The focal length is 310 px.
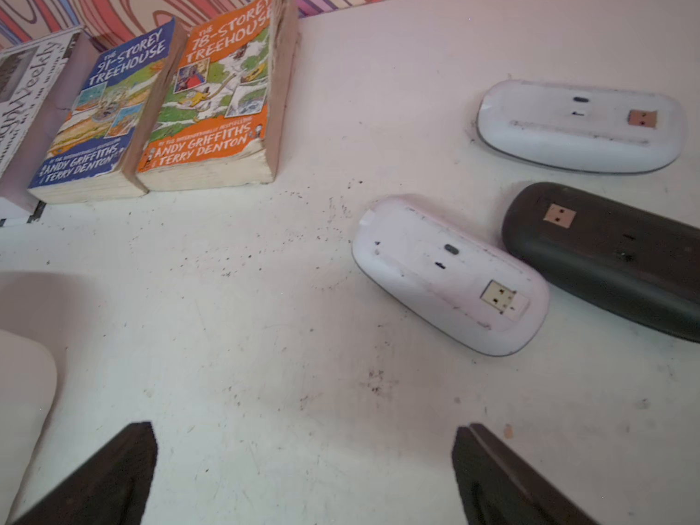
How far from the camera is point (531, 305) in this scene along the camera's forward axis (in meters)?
0.18

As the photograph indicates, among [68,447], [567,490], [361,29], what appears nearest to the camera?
[567,490]

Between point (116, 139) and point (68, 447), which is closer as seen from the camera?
point (68, 447)

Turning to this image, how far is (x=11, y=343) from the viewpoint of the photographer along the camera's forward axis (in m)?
0.18

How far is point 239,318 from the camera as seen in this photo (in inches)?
8.59

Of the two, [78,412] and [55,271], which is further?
[55,271]

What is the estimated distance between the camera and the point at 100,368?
0.704 feet

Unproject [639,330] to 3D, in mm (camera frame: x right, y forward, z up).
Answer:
(152, 188, -34)

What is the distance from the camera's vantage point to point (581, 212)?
19.2 centimetres

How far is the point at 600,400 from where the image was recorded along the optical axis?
177 millimetres

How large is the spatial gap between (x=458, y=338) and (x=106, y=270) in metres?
0.29

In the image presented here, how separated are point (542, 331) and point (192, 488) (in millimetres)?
224

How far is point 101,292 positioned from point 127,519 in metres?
0.23

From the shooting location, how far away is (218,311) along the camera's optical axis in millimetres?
222

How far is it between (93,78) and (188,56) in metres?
0.13

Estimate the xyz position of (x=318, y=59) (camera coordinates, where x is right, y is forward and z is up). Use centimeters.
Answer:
(-3.5, 32.1, 19.5)

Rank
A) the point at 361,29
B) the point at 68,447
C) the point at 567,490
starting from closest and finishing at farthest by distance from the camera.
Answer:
the point at 567,490
the point at 68,447
the point at 361,29

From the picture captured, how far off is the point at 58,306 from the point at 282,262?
208mm

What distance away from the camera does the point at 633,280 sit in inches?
6.83

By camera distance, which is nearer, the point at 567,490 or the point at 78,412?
the point at 567,490

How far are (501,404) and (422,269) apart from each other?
0.08 metres

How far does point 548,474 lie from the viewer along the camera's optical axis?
166 millimetres

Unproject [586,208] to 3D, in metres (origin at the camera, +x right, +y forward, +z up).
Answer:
(0.130, 0.193, 0.028)
